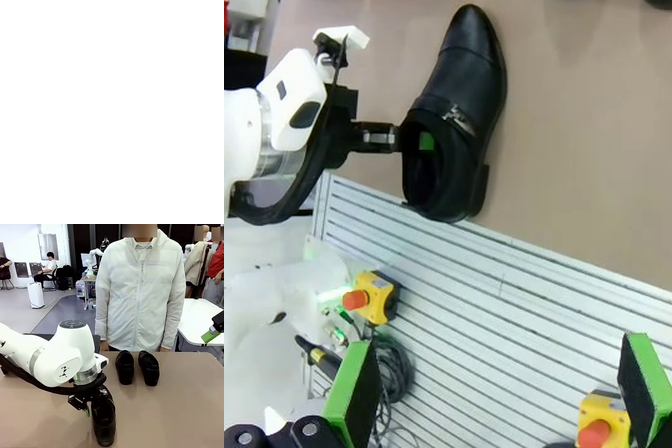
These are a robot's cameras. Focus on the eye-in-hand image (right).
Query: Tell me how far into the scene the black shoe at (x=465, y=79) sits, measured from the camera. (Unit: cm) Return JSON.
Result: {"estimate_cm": 51}
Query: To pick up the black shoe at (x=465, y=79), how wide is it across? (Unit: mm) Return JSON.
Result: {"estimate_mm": 103}
